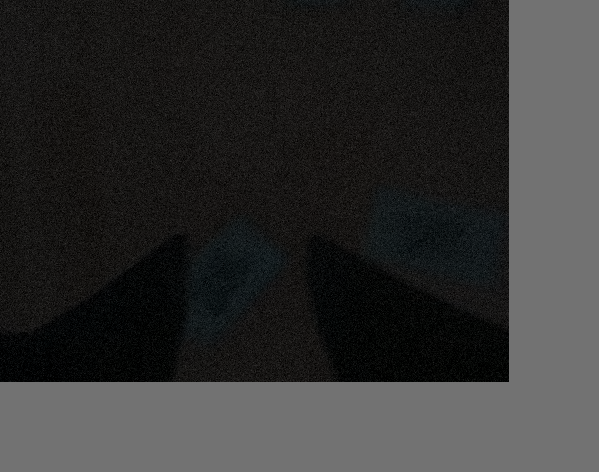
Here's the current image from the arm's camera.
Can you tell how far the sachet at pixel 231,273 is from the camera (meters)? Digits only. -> 0.198
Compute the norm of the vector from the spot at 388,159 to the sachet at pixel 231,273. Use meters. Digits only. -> 0.098
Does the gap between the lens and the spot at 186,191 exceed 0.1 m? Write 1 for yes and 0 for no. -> 1
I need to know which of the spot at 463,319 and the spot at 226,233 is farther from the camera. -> spot at 226,233
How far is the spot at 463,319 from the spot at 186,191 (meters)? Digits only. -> 0.153
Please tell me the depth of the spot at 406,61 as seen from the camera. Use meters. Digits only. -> 0.208
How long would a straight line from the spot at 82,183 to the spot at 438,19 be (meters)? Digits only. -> 0.203
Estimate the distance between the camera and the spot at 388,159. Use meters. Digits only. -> 0.205
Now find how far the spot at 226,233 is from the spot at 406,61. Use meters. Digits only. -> 0.128
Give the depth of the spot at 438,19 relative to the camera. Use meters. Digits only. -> 0.210
